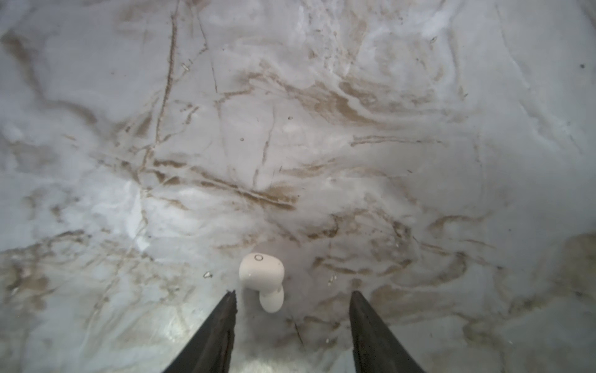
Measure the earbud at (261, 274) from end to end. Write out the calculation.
Actual size ~ 2.4 cm
Opposite edges: (260, 303), (262, 253)
Apparent size = sqrt((262 - 260)**2 + (303 - 253)**2) = 50 px
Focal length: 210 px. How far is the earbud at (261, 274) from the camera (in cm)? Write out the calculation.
Distance = focal length * actual size / apparent size = 210 * 2.4 / 50 = 10.1 cm
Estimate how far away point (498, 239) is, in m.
0.117
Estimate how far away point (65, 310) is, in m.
0.102
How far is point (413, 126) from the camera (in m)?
0.122
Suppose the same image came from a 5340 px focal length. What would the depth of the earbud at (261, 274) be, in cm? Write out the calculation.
Distance = focal length * actual size / apparent size = 5340 * 2.4 / 50 = 256.3 cm
